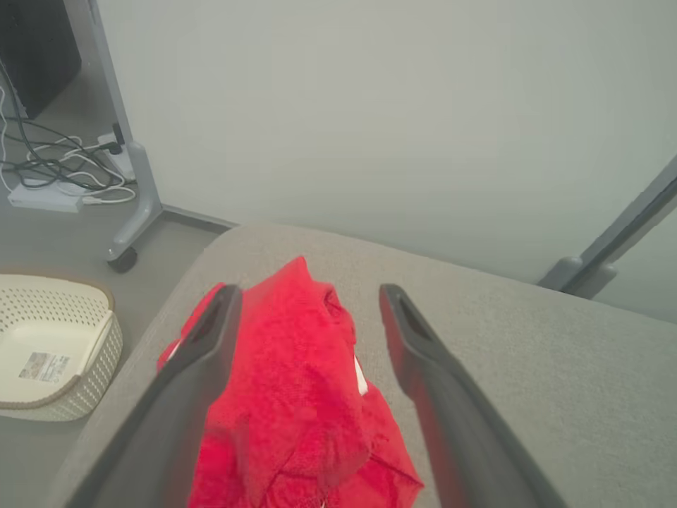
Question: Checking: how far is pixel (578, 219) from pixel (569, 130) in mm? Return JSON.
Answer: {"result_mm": 182}

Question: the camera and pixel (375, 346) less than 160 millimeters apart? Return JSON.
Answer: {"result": false}

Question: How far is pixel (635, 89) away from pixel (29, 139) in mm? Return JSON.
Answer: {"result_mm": 1597}

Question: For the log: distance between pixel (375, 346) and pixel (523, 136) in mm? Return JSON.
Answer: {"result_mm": 442}

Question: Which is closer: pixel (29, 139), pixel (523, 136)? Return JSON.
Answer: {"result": "pixel (523, 136)"}

